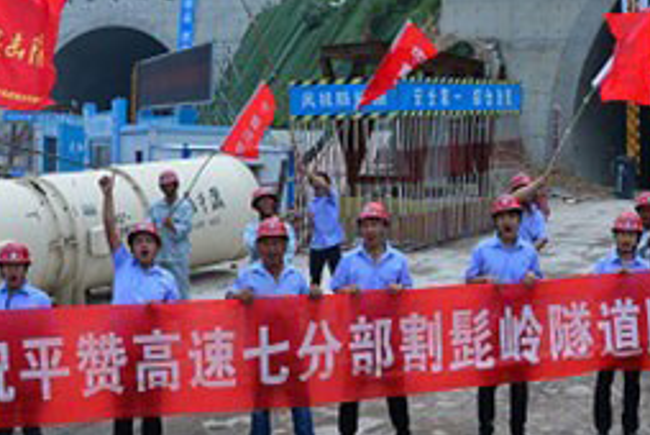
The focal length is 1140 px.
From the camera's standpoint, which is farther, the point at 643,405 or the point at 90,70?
the point at 90,70

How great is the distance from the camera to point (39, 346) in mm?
8071

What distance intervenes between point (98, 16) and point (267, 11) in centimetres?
1466

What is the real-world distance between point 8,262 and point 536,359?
405 centimetres

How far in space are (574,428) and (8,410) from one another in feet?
15.2

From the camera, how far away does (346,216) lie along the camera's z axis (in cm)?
1897

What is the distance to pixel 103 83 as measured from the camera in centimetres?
7187

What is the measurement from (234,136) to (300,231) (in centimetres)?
529

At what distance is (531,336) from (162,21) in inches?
2121

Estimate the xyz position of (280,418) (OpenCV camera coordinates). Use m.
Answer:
(-0.40, 1.80, 10.28)

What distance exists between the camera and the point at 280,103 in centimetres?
4347

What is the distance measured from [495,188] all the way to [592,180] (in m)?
5.29

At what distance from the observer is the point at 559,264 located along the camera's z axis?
17.8m

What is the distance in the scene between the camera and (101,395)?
26.9 feet

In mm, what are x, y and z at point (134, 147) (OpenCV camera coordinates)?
(-5095, -1889, 30615)

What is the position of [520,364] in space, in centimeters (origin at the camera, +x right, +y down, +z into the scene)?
(154, 115, 896)

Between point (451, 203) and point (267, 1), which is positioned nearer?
point (451, 203)

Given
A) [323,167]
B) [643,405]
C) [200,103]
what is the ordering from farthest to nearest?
[200,103]
[323,167]
[643,405]

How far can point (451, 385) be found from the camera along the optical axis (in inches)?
346

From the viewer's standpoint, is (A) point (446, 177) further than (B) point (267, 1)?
No

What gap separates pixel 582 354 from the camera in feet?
29.7

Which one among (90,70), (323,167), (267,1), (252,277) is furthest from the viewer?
(90,70)

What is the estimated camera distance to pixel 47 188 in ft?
46.7
